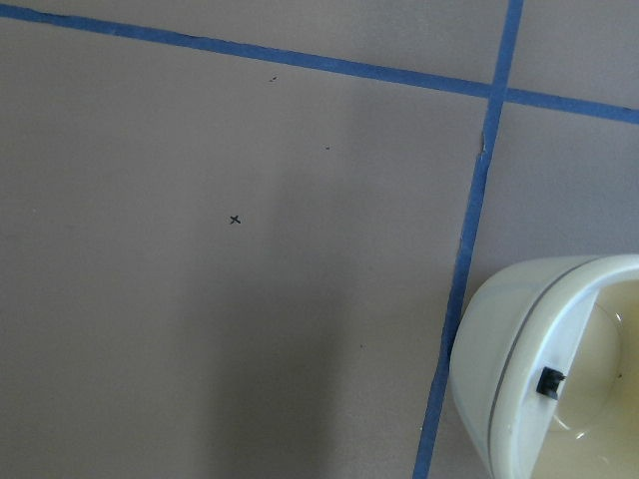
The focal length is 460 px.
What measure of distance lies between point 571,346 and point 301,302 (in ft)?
0.606

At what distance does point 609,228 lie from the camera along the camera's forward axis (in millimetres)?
322

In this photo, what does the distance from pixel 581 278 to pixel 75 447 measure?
360 millimetres

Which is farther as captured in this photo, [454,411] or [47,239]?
[47,239]

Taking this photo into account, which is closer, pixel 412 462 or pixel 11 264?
pixel 412 462

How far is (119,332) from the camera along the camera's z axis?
0.345 m

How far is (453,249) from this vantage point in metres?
0.329

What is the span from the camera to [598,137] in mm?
324

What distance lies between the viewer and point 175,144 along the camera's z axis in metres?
0.345

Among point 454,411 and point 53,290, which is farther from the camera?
point 53,290

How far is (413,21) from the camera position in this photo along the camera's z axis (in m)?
0.334

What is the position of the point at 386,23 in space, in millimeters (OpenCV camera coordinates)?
(48, -156, 336)

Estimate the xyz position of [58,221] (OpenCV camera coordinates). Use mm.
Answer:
(-199, -13, 350)

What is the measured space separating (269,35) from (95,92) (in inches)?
5.47

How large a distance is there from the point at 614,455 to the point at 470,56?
11.33 inches

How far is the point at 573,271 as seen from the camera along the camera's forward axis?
200mm

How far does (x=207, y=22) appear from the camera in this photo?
34.6 centimetres

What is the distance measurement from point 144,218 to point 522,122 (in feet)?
0.931

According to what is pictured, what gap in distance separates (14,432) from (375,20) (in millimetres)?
411

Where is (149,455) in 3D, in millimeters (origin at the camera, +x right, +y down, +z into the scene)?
(-127, 161, 342)

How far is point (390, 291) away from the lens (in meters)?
0.332
